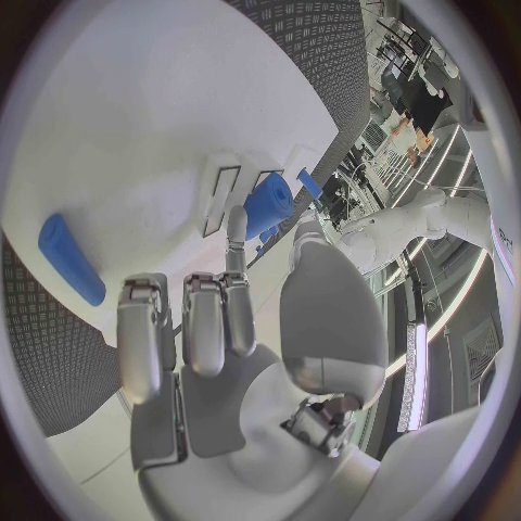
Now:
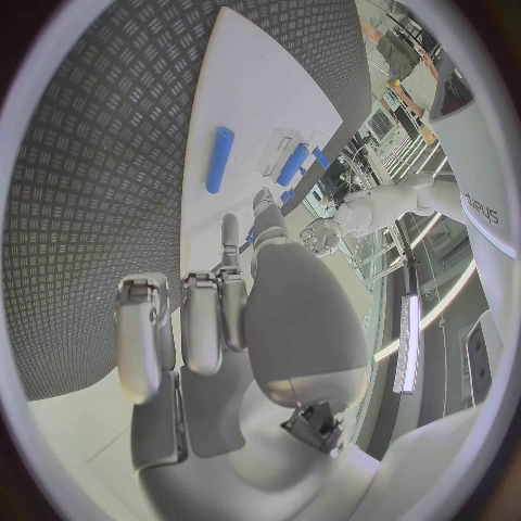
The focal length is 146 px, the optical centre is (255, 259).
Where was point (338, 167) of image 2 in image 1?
[333, 184]
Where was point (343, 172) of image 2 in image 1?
[339, 188]
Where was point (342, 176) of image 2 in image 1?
[338, 192]
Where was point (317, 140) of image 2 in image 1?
[303, 159]
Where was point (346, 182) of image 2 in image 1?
[342, 198]
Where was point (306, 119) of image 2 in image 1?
[286, 133]
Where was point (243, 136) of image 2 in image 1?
[167, 179]
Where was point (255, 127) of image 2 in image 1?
[187, 159]
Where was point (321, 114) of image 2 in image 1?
[310, 124]
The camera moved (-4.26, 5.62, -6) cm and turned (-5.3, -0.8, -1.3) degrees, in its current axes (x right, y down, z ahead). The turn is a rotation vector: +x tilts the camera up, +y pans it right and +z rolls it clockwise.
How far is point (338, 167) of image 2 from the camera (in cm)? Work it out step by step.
Same point in image 1: (333, 184)
Lens distortion: too large to triangulate
Depth by eye ≈ 136.7 cm
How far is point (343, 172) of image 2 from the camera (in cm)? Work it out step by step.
Same point in image 1: (339, 188)
Lens distortion: too large to triangulate
Depth by eye ≈ 134.6 cm
